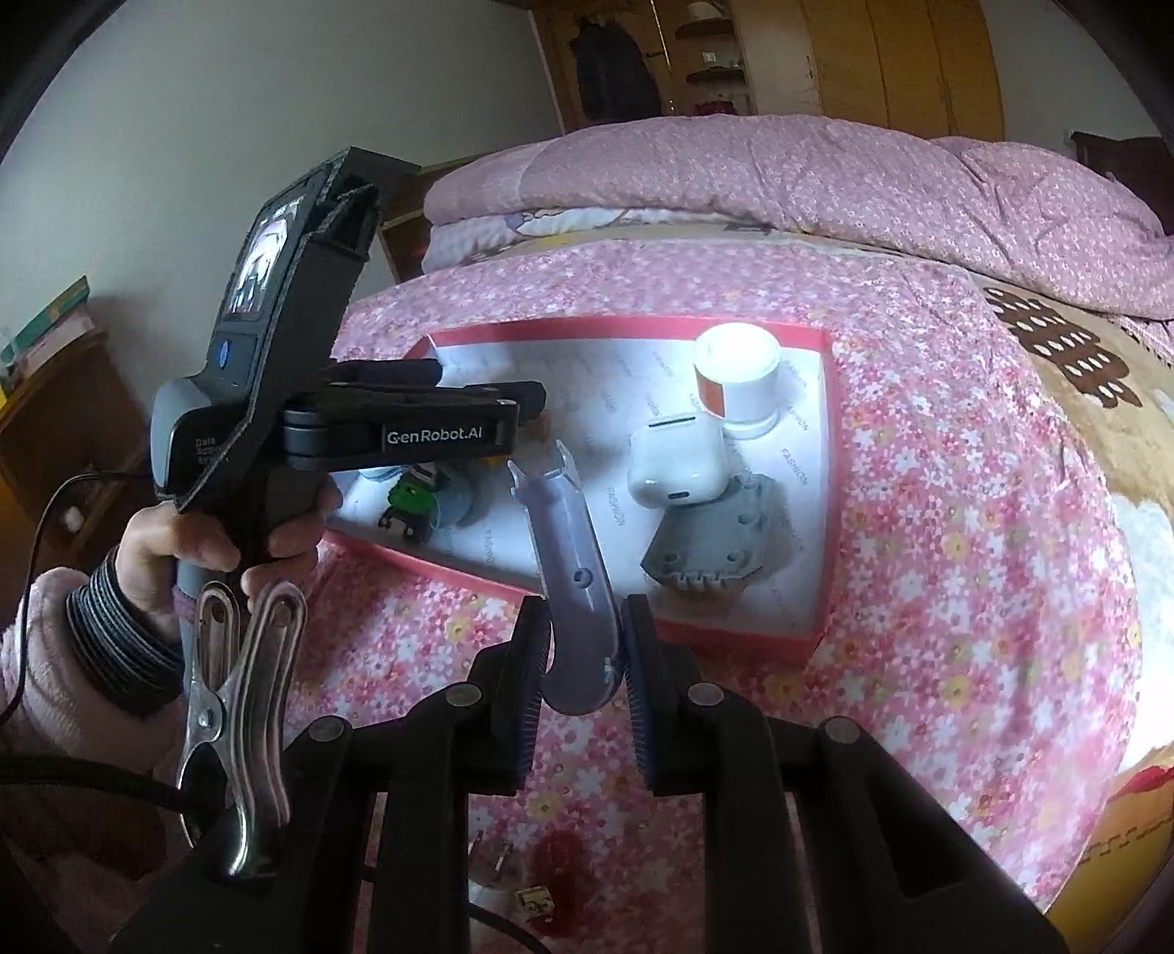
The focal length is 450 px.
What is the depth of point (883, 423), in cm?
19.0
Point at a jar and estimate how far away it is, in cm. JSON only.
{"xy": [738, 382], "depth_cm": 18.5}
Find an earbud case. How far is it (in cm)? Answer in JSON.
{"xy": [679, 463], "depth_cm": 18.5}
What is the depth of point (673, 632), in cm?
14.7
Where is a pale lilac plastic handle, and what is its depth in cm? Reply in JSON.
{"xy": [569, 558], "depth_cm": 12.3}
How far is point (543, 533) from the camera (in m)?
0.129
